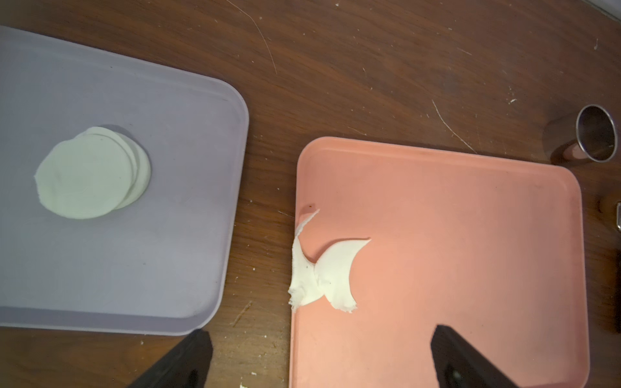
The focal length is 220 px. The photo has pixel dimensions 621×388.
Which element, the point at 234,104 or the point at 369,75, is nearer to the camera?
the point at 234,104

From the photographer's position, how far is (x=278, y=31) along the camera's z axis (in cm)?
24.4

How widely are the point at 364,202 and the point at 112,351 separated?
0.271 m

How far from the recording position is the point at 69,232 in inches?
7.36

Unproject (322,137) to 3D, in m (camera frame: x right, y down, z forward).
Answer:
(0.013, -0.070, 0.236)

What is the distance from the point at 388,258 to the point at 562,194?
0.963 feet

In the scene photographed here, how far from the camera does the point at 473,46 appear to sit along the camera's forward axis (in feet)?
0.994

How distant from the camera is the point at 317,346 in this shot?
224 millimetres

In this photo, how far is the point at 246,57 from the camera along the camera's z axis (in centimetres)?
23.4

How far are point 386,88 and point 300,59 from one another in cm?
10.9

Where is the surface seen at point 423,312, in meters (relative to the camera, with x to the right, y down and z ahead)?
(0.130, 0.114, 0.251)

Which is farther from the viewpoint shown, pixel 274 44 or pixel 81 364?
pixel 274 44

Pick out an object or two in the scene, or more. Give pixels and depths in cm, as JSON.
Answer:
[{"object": "lavender tray", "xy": [188, 251], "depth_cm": 20.5}, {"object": "pink tray", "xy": [471, 269], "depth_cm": 26.9}, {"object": "dumpling wrappers", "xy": [91, 173], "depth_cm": 18.7}]

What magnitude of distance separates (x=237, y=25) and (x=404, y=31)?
0.681ft

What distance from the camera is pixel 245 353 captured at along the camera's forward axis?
209mm

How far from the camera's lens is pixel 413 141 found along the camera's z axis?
10.61 inches

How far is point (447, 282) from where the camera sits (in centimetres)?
26.0

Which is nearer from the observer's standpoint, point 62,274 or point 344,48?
point 62,274
